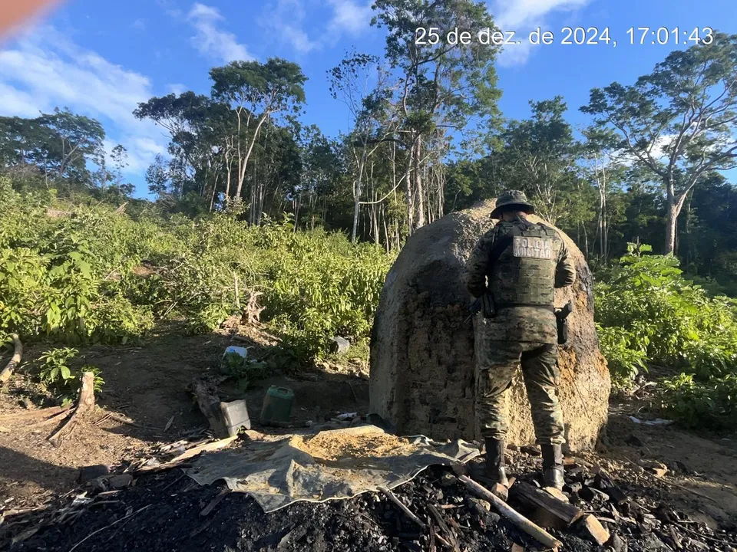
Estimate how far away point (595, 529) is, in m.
2.49
